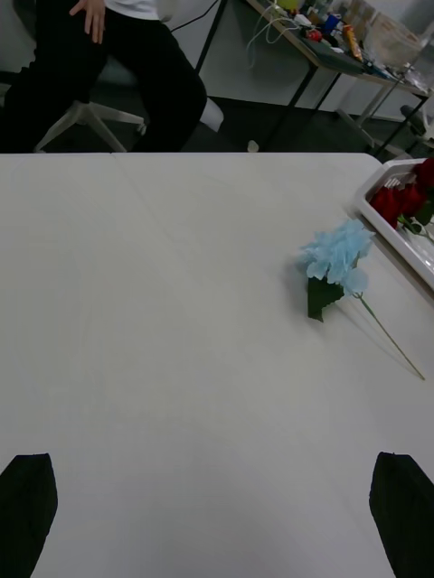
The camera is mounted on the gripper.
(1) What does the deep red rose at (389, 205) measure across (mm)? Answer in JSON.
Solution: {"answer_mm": 70}
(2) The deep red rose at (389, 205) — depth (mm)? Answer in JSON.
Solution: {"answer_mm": 748}
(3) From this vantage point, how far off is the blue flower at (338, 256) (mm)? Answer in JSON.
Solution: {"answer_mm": 493}
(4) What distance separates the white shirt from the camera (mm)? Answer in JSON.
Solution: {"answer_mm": 1068}
